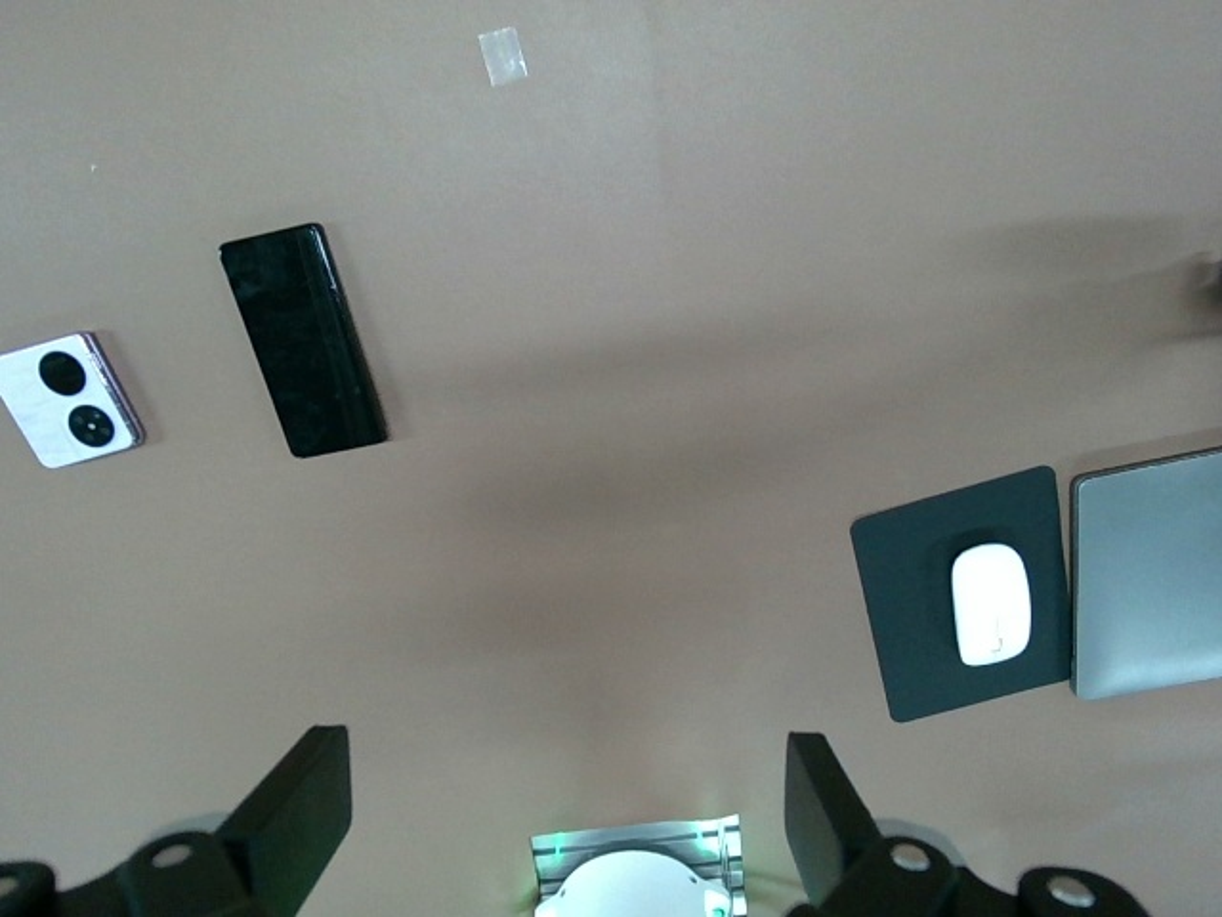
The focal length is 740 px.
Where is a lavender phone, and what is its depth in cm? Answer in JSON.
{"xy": [71, 402], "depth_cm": 52.2}
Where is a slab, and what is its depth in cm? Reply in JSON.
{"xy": [304, 339], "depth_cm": 51.6}
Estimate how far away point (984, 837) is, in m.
0.69
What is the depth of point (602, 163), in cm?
48.6
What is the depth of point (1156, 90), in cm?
47.5
